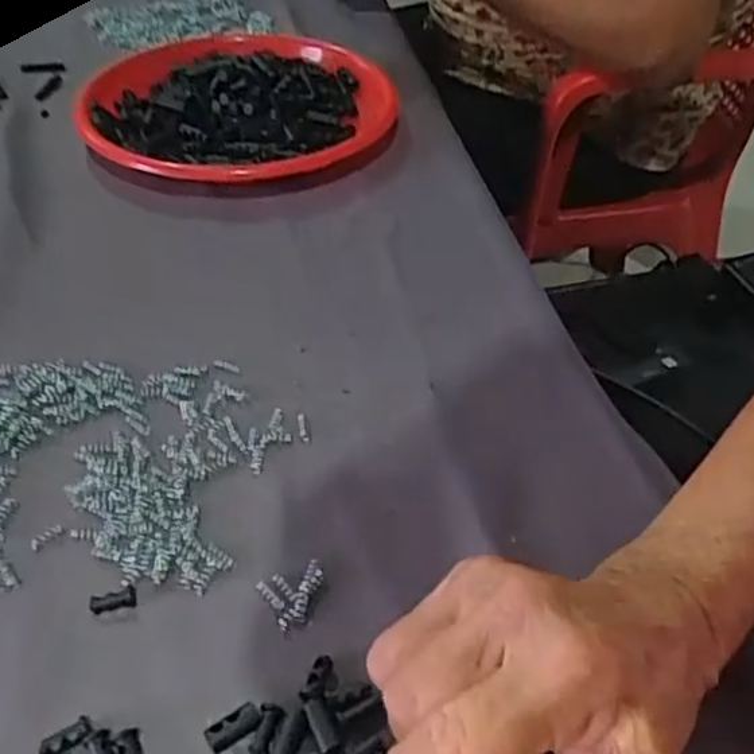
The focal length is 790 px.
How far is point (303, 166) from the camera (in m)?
0.56
